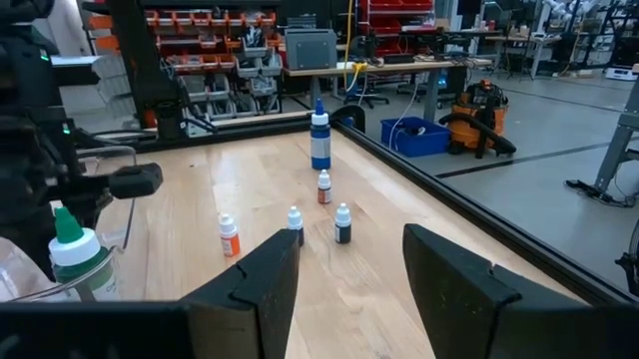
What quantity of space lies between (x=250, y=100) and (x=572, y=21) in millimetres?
4972

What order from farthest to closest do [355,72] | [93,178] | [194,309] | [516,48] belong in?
[516,48], [355,72], [93,178], [194,309]

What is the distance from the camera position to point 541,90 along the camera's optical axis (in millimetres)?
4914

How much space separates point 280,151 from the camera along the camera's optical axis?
0.67 m

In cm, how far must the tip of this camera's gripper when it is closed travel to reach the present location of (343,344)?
18.5

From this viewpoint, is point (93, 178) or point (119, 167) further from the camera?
point (119, 167)

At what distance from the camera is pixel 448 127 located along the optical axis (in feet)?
10.29

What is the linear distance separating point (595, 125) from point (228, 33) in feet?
13.11

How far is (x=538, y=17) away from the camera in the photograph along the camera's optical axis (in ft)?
15.26

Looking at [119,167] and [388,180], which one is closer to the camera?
[388,180]

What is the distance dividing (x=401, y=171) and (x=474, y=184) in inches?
84.00

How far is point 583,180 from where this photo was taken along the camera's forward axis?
2420 millimetres

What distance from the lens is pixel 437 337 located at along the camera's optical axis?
81 mm

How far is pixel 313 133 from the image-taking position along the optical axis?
0.55 metres

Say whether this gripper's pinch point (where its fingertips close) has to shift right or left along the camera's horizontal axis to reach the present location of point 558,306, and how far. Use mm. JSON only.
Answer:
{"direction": "right", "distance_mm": 30}

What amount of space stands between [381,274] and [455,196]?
184 millimetres

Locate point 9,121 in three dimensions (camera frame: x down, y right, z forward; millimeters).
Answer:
(-46, -235, 239)

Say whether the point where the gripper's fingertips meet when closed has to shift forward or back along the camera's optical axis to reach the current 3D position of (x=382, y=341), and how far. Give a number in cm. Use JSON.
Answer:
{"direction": "forward", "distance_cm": 14.8}

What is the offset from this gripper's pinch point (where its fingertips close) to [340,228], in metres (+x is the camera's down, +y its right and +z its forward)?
(0.036, 0.012, 0.263)

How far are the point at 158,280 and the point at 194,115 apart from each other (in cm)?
50.4

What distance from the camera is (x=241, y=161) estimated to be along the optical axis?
0.62 meters

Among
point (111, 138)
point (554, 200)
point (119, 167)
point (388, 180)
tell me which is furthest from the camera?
point (554, 200)

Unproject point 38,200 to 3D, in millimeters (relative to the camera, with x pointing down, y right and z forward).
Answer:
(15, -219, 246)

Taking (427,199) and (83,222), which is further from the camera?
(427,199)

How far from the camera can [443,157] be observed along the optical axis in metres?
2.94

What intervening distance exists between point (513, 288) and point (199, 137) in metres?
0.72

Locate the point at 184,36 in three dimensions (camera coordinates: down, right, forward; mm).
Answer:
(-1062, -1002, 2325)
